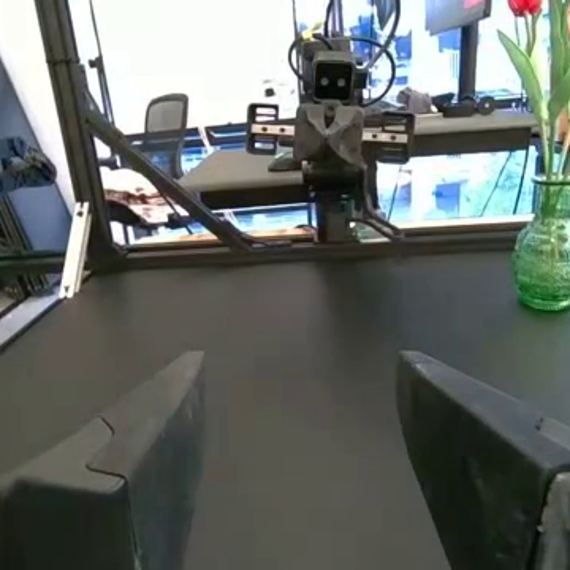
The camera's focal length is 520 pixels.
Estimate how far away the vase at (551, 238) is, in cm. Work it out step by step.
Real size ≈ 13.6 cm
Edge pixels: (551, 179), (551, 311)
Size in the image = 311 - 179 = 132 px
Distance = focal length · real size / size in the image = 520 · 13.6 / 132 = 53.6 cm
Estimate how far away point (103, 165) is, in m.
0.81
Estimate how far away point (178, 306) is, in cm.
64.9
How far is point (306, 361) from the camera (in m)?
0.49
